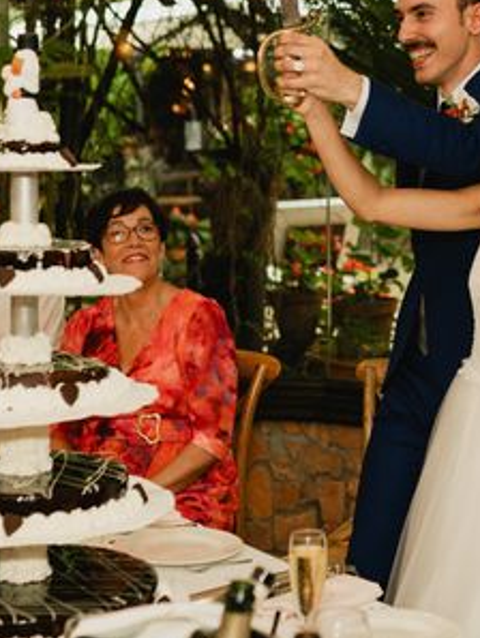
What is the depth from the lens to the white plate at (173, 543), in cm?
261.3
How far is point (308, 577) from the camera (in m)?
2.094
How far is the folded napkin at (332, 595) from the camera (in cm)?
232.2
